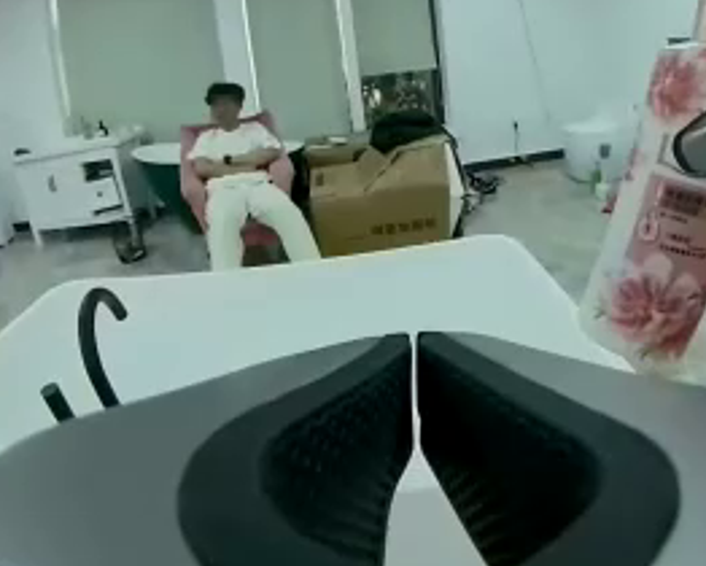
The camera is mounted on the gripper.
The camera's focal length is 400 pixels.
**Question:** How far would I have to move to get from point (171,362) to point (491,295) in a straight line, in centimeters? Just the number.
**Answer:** 99

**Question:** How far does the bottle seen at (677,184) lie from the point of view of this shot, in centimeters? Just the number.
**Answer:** 16

